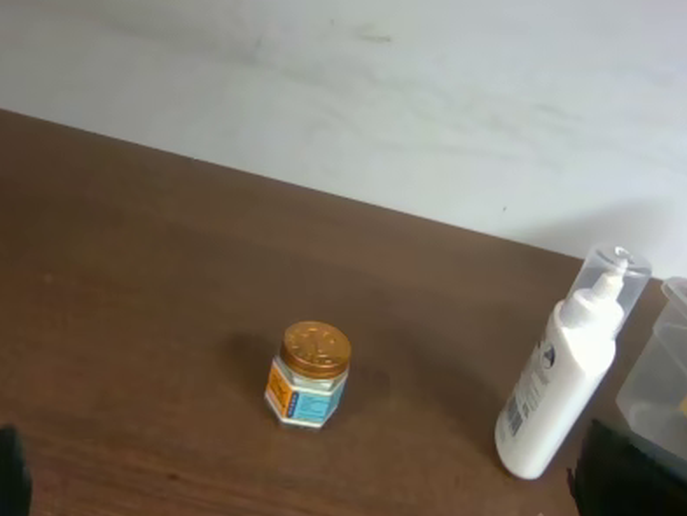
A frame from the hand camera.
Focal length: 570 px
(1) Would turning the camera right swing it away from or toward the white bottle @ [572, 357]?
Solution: toward
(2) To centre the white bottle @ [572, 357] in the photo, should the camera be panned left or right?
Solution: right
